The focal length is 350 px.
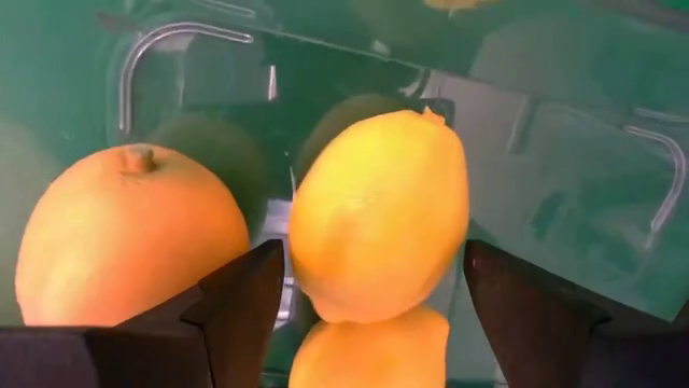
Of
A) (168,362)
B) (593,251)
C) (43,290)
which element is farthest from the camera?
(593,251)

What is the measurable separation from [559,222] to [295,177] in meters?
0.118

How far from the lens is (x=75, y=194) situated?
0.267 ft

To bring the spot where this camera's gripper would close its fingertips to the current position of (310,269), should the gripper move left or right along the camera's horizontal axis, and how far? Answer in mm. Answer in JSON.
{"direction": "left", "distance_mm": 21}

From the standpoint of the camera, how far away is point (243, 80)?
0.389ft

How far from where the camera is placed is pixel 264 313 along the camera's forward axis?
8.6 centimetres

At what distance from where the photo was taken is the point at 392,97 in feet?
0.414

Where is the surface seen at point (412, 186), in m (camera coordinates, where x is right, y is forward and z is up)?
(0.019, 0.099, 0.003)

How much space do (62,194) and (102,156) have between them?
13 mm

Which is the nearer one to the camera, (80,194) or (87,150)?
(80,194)

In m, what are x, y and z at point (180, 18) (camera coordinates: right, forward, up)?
(-0.053, 0.110, 0.057)

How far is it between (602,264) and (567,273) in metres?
0.018

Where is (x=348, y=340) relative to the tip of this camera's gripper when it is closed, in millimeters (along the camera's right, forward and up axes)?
(-10, 13, -31)

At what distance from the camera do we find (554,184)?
14.7 cm

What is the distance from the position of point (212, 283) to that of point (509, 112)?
120 millimetres

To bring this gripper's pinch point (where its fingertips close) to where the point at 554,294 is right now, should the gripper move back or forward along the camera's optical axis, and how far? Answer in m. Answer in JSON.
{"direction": "back", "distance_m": 0.041}

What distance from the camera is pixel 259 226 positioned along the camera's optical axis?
5.51 inches

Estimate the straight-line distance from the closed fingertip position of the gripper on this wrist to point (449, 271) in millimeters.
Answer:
62

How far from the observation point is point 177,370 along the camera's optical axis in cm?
5.1

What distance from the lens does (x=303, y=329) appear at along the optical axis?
0.162m

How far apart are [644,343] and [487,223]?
0.103 m

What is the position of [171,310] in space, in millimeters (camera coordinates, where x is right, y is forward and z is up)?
(-31, 62, -20)

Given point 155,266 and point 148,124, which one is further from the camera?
point 148,124

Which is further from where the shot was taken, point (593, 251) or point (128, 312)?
point (593, 251)

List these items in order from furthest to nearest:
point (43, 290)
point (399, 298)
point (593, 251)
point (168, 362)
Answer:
point (593, 251) → point (399, 298) → point (43, 290) → point (168, 362)

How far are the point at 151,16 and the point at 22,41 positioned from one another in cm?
4.0

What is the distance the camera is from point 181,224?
0.086m
